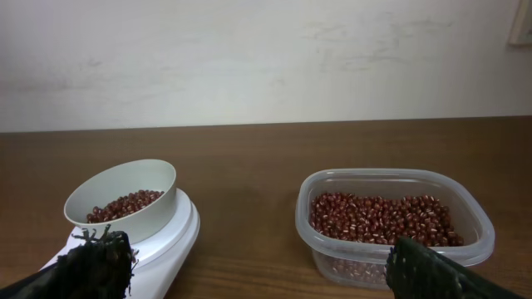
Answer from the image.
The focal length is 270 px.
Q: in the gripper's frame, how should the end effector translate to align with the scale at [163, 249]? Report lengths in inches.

I'd say 4.3 inches to the left and 5.7 inches down.

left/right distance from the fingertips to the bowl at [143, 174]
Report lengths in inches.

My estimate is 6.4 inches to the left.

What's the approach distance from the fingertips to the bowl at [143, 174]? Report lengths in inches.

Around 9.5 inches to go.

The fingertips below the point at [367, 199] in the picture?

Yes.

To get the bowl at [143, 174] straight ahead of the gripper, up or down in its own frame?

For pointing at the bowl at [143, 174], the required vertical shift in the gripper's own frame is down.

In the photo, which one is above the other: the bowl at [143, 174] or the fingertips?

The bowl at [143, 174] appears above the fingertips in the photo.

